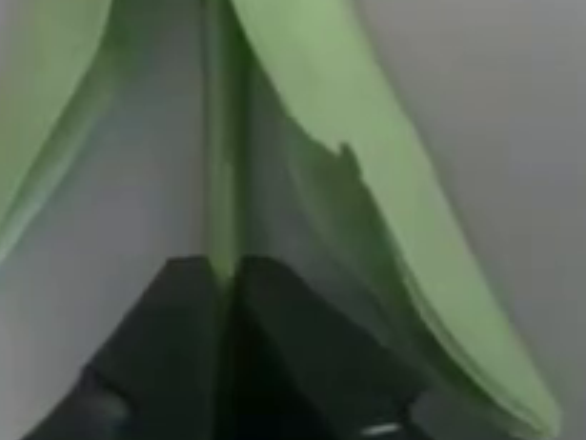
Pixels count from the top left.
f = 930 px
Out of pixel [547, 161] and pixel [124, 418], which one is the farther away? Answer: pixel [547, 161]
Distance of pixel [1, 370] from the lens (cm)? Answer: 12.5 centimeters
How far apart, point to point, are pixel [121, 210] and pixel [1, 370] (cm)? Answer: 3.1 centimeters
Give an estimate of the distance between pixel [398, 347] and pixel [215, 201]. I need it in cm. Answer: 2.6 centimeters
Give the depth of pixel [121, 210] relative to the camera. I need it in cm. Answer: 11.3 centimeters
